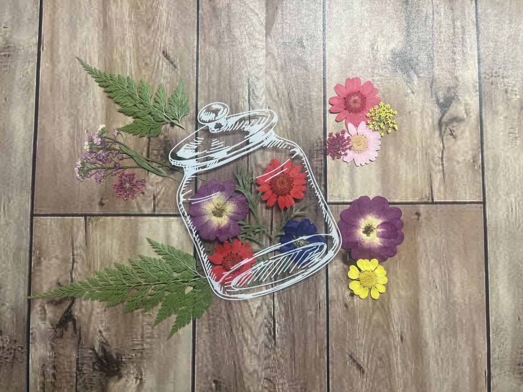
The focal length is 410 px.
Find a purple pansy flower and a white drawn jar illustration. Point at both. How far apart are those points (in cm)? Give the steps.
Purple pansy flower: at (371, 229), depth ≈ 17.3 cm
White drawn jar illustration: at (253, 156), depth ≈ 17.7 cm
Offset in the image plane ≈ 5.9 cm
Depth offset = 17.7 - 17.3 = 0.4 cm
Total distance = sqrt(offset in the image plane^2 + depth offset^2) = sqrt(5.9^2 + 0.4^2) = 5.9 cm
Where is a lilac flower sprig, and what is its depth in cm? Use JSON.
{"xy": [114, 158], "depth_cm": 17.8}
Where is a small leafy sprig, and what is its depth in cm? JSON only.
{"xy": [147, 287], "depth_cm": 17.5}
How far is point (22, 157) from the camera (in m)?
0.179
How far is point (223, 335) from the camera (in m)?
0.176
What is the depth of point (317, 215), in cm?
17.6
